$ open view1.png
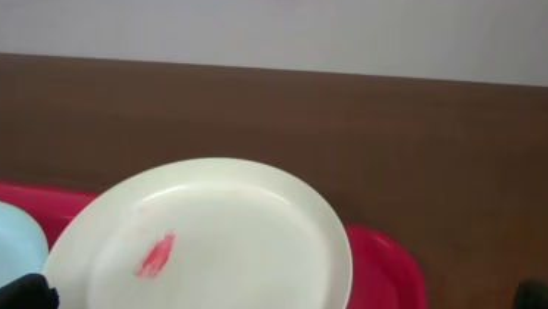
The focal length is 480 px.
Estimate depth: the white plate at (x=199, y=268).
31.3 centimeters
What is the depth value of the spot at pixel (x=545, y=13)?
56.0 centimeters
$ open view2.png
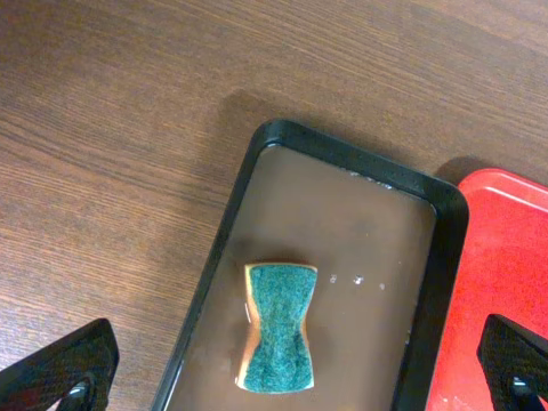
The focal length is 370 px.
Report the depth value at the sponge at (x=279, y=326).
26.8 centimeters
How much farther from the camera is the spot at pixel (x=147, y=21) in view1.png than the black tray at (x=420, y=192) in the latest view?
31.4 centimeters
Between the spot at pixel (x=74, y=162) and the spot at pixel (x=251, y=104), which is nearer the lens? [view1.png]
The spot at pixel (x=74, y=162)
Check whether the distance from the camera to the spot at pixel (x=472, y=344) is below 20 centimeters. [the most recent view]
No
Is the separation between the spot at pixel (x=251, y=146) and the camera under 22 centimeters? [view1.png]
No
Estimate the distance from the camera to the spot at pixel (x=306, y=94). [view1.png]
58.5 centimeters
